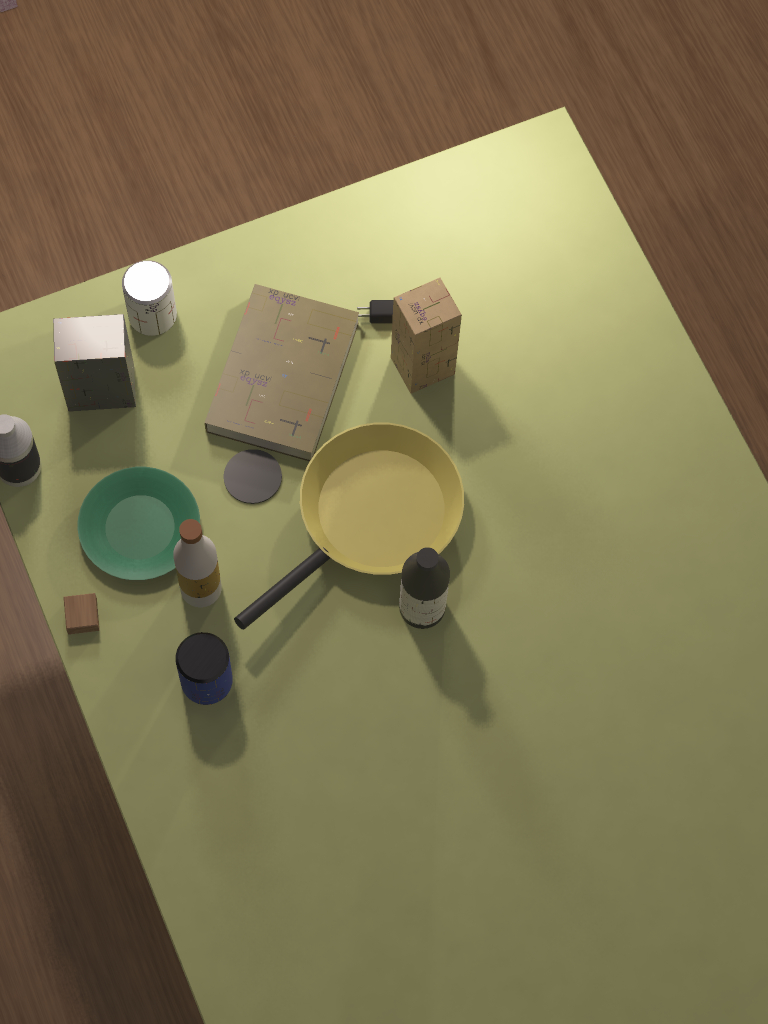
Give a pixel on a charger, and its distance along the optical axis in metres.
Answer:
(379, 311), 3.194 metres

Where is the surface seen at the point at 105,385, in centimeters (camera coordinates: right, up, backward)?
(-40.8, 18.5, -307.9)

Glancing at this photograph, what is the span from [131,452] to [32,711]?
82.7 centimetres

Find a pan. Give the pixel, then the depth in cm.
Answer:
[372, 504], 310.1 cm

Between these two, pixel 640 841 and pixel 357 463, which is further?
pixel 357 463

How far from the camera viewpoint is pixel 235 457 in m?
3.125

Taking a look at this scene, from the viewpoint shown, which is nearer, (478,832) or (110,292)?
(478,832)

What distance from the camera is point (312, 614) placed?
303.9cm

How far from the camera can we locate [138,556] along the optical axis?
3.063m

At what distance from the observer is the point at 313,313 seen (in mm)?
3183

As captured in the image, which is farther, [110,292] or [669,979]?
[110,292]

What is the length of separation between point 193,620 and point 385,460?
374 millimetres

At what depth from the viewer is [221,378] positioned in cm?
313.9

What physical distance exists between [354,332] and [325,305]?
0.062 meters

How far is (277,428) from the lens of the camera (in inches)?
122.45

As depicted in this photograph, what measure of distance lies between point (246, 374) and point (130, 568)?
0.343 metres

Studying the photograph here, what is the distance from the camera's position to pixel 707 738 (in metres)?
2.981

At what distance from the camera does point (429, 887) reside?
289.3 cm

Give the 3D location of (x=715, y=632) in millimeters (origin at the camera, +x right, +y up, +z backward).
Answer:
(479, -174, -3040)
